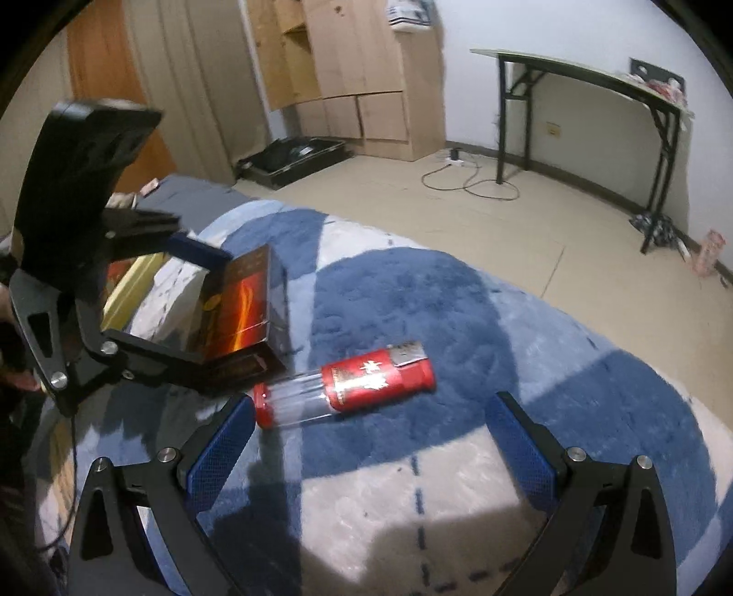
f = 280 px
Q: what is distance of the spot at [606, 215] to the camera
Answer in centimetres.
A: The distance between the lens and the spot at [606, 215] is 114.3 centimetres.
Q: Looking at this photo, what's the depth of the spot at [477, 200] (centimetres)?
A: The spot at [477, 200] is at a depth of 129.9 centimetres.
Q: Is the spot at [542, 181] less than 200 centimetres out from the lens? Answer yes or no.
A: Yes.
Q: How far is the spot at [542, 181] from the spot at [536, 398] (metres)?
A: The distance of the spot at [542, 181] from the spot at [536, 398] is about 1.875 metres.
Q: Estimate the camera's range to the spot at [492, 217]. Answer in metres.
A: The spot at [492, 217] appears at a camera distance of 1.175 metres.
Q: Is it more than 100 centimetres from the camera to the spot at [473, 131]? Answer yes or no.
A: Yes.
